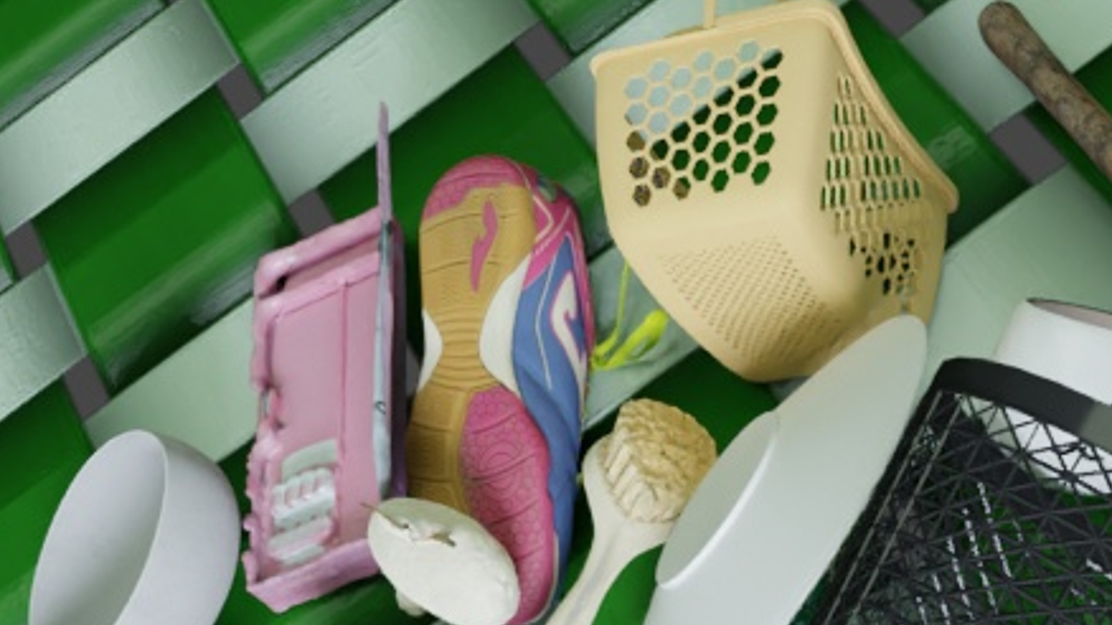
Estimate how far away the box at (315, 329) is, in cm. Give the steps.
Endpoints: (382, 107), (369, 577)
Physical size ≈ 24.8 cm
Size in the image = √((382 - 369)² + (577 - 107)²) = 470 px
Focal length ≈ 2330 px
Distance from the camera = focal length · physical size / size in the image = 2330 · 24.8 / 470 = 122.9 cm
